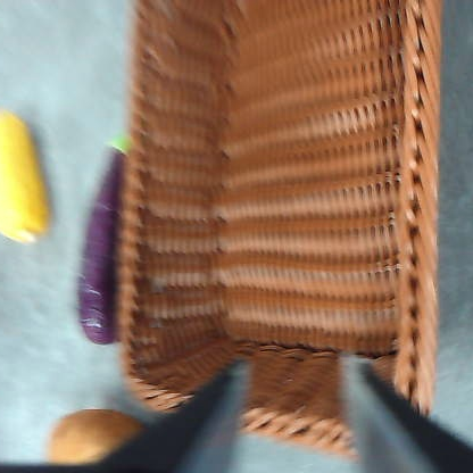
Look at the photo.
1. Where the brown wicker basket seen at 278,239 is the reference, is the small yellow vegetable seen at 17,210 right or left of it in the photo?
left
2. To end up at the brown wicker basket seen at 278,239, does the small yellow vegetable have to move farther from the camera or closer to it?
closer
